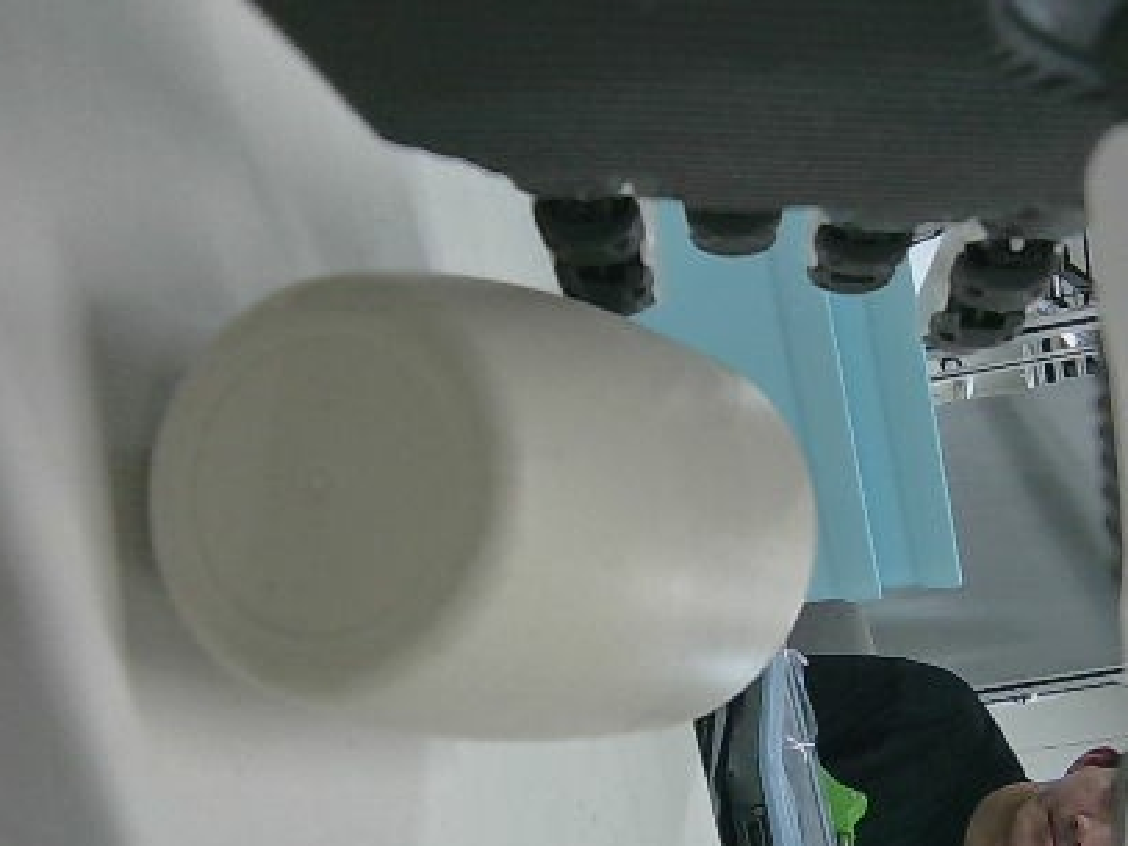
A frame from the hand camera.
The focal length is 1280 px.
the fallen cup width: 5.6 cm
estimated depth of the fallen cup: 13.7 cm
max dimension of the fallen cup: 9.5 cm
